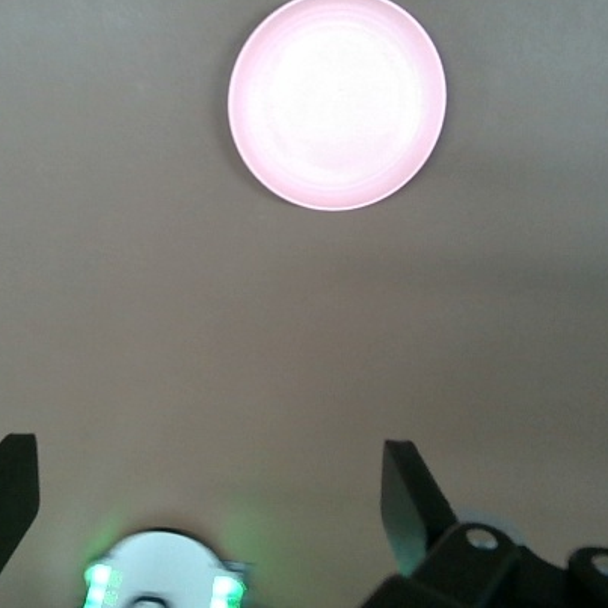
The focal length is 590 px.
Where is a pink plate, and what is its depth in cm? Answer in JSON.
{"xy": [338, 94], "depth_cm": 55.4}
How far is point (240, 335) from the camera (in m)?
0.636
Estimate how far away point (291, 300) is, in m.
0.621
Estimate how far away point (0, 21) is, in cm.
55.3
